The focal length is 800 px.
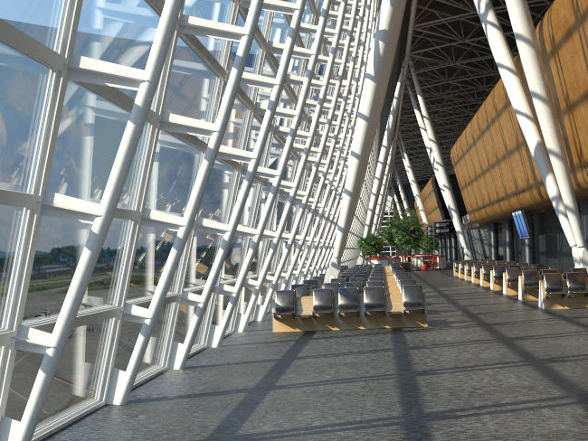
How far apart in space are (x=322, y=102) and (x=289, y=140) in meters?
2.97

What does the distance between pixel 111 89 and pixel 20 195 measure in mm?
1815

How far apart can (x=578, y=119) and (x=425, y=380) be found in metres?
14.2

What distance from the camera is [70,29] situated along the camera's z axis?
651 centimetres

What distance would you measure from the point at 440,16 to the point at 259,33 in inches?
1602

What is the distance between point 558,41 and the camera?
21510 mm

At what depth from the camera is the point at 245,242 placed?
16915 mm

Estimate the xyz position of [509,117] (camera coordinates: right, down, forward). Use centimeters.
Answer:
(820, -388, 3056)

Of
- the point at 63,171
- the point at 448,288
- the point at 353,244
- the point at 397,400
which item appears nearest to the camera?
the point at 63,171

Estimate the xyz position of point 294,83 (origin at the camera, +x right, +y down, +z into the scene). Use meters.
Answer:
(0.01, -2.91, 17.24)

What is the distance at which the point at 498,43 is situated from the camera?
26.4 m

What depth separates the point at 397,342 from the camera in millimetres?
13843

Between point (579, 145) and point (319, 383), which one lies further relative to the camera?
point (579, 145)

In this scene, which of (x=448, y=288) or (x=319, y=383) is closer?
(x=319, y=383)

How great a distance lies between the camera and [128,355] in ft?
32.7

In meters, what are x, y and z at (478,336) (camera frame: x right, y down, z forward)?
(3.31, 2.09, 14.24)

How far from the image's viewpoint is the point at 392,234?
5973 centimetres

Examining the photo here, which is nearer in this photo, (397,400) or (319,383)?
(397,400)

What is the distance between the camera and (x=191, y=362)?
12462 millimetres

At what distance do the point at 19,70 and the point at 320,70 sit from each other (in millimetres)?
18511

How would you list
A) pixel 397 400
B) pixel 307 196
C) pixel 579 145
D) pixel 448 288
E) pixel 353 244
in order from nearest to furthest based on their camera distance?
pixel 397 400
pixel 307 196
pixel 579 145
pixel 448 288
pixel 353 244

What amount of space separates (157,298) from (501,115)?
2544cm

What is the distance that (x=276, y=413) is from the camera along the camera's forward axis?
816 cm
